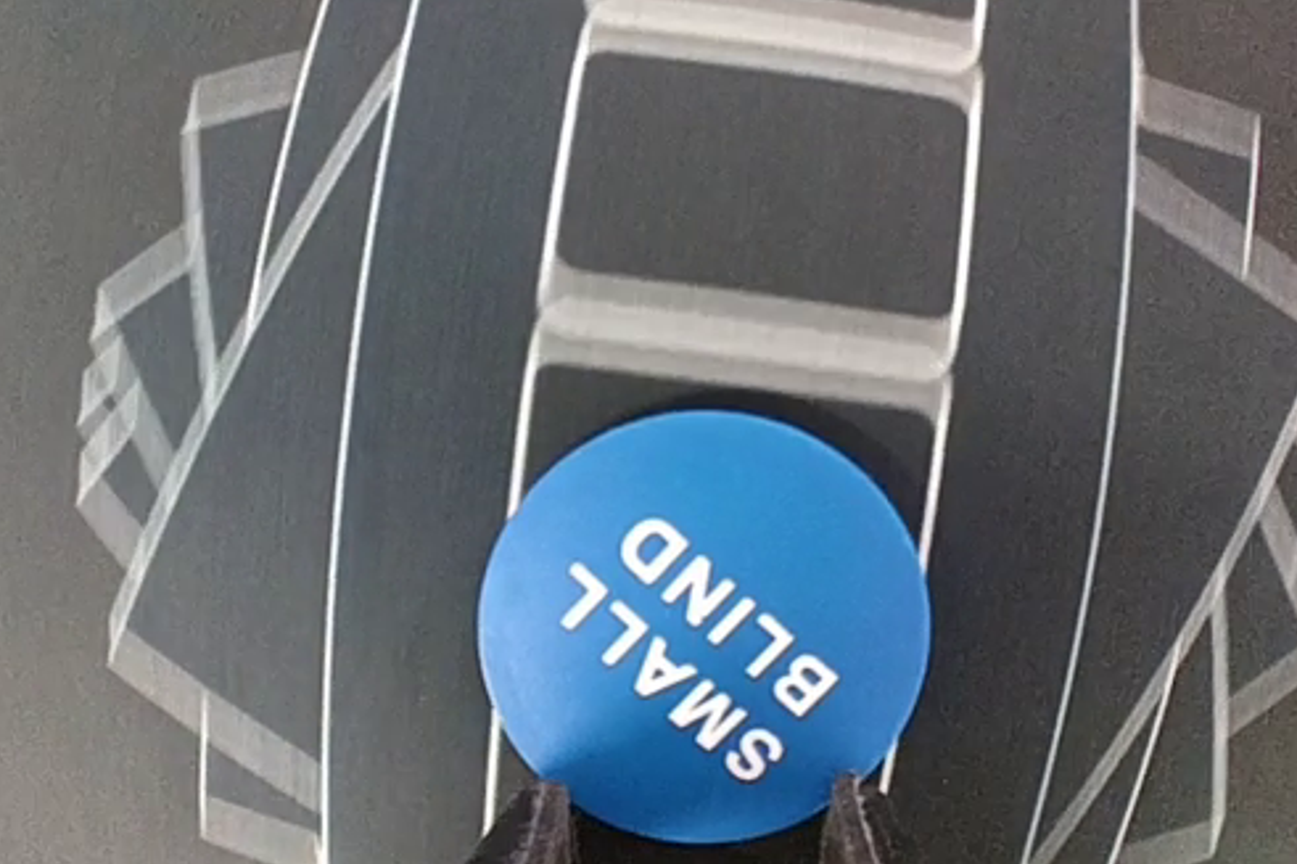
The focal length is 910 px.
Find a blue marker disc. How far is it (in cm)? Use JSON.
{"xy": [703, 611], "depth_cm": 9.0}
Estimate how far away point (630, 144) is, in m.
0.097
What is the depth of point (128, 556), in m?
0.097
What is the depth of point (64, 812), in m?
0.096
